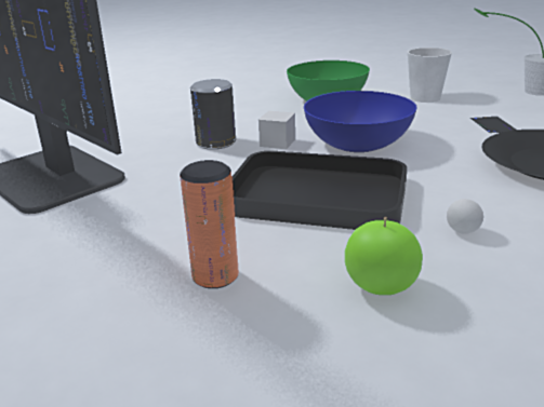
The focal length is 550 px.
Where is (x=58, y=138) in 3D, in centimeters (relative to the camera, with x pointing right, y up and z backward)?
(-33.2, 10.1, -85.2)

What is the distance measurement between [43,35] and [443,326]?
60.0 cm

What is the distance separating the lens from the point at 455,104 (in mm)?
1154

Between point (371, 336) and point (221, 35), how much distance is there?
5.419 ft

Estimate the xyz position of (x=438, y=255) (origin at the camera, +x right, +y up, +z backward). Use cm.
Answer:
(19.2, -6.0, -65.1)

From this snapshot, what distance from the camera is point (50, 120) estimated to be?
799 mm

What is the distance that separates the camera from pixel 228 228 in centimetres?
57.8

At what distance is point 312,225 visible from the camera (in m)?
0.723

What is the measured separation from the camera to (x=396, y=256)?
1.788 feet

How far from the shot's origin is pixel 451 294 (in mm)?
585

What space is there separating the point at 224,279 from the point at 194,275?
0.034 m

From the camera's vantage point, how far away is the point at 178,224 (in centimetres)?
73.9

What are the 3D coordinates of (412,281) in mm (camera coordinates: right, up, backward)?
(140, -78, -562)

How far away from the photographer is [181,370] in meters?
0.497

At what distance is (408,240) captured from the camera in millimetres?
556
